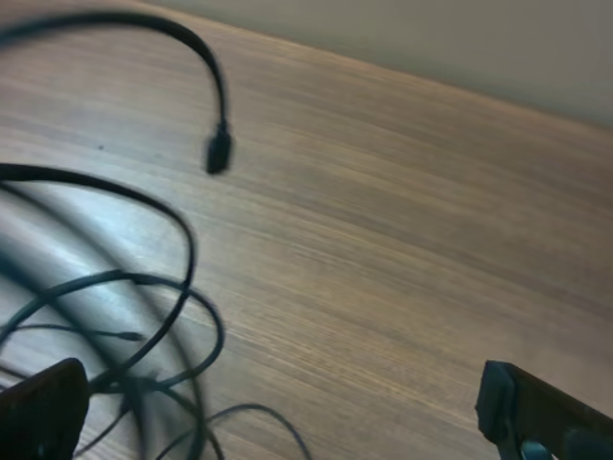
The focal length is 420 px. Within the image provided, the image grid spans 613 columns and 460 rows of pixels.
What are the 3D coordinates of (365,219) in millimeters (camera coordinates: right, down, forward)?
(64, -12, 453)

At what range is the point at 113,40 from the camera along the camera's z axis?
555 millimetres

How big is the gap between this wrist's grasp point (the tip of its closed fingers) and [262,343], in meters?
0.311

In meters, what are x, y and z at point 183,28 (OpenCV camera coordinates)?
(-0.172, -0.280, 0.567)

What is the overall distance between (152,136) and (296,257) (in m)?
0.232

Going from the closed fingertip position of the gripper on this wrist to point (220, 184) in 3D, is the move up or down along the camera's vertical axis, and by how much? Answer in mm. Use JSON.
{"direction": "up", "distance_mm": 86}

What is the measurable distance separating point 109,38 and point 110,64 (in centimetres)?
4.9

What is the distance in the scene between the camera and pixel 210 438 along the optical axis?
1.177ft

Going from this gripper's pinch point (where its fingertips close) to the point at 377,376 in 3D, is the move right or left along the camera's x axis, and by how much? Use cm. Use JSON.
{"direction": "right", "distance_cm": 6.9}

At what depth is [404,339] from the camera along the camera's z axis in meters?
0.401

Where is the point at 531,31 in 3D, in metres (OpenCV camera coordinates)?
(0.243, -0.214, 0.452)

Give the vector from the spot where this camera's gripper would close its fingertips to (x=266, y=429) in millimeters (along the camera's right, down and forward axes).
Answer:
(-32, 142, 269)

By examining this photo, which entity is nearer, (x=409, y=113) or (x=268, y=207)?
(x=268, y=207)

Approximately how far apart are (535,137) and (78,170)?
0.543 meters

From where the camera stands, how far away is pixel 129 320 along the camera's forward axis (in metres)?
0.399

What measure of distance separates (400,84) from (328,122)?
0.112 meters

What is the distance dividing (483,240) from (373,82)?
0.793 ft

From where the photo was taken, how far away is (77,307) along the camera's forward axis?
402 mm

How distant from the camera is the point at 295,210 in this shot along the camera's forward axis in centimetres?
45.5

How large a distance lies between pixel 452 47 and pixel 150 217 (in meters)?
0.407

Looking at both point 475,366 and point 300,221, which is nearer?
point 475,366

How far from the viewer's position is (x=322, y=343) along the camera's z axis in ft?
1.301

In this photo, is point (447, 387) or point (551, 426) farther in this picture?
point (447, 387)

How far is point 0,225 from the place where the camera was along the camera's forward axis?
436 mm

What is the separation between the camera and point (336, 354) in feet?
1.290

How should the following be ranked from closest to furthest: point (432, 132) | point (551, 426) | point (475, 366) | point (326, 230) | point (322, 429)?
point (551, 426)
point (322, 429)
point (475, 366)
point (326, 230)
point (432, 132)

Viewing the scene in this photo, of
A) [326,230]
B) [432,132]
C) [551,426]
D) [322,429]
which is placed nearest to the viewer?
[551,426]
